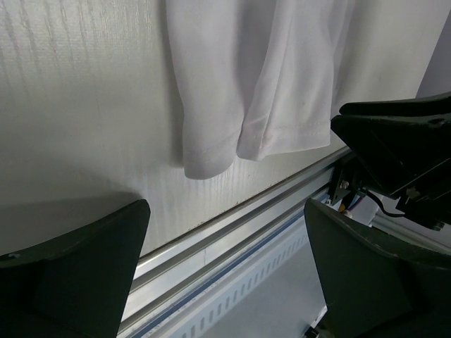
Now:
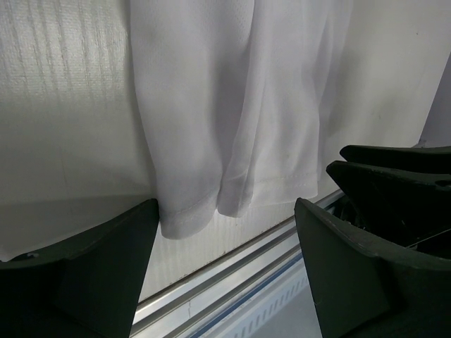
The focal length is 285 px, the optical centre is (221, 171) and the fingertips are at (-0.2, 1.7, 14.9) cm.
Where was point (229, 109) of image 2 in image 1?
[251, 52]
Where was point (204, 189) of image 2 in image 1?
[227, 131]
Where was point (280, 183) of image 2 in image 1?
[295, 131]
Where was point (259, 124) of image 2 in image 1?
[283, 67]
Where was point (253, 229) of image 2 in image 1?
[263, 181]
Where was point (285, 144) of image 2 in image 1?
[301, 92]
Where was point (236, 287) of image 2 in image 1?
[245, 239]
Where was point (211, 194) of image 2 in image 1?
[233, 136]
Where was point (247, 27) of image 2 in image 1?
out of view
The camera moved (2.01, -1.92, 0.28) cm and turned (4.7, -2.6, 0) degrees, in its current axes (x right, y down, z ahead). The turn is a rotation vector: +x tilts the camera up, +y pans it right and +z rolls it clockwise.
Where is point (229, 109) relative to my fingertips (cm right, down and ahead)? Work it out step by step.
Same point in image 1: (251, 52)
Lens distortion: small
Without the rotation = (251, 52) rotated by (-4.7, 2.6, 0) degrees = (263, 78)
Parallax in x = 263 - 229 = 34 px
Pixels from centre = 263 - 221 = 42 px
Depth = (focal length * move right - pixels from centre * move ahead) / parallax = (285 * 2.01 - 42 * 0.28) / 34 = (572.85 - 11.76) / 34 = 561.09 / 34 = 16.5 cm
Right of the camera = (x - centre x) * depth / focal length = (229 - 221) * 16.5 / 285 = 0.5 cm
Down from the camera = (y - centre y) * depth / focal length = (109 - 171) * 16.5 / 285 = -3.6 cm
Offset = (right, down, depth) - fingertips = (0.5, -3.6, 16.5) - (-0.2, 1.7, 14.9) = (0.7, -5.3, 1.6) cm
Between the fingers? no
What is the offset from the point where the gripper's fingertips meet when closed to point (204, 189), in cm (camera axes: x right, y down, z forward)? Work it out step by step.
Same point in image 1: (227, 131)
Lens distortion: small
Without the rotation = (227, 131) rotated by (-4.7, 2.6, 0) degrees = (240, 155)
Parallax in x = 240 - 204 = 36 px
Pixels from centre = 240 - 221 = 19 px
Depth = (focal length * move right - pixels from centre * move ahead) / parallax = (285 * 2.01 - 19 * 0.28) / 36 = (572.85 - 5.32) / 36 = 567.53 / 36 = 15.8 cm
Right of the camera = (x - centre x) * depth / focal length = (204 - 221) * 15.8 / 285 = -0.9 cm
Down from the camera = (y - centre y) * depth / focal length = (189 - 171) * 15.8 / 285 = 1.0 cm
Offset = (right, down, depth) - fingertips = (-0.9, 1.0, 15.8) - (-0.2, 1.7, 14.9) = (-0.7, -0.7, 0.9) cm
Between the fingers? maybe
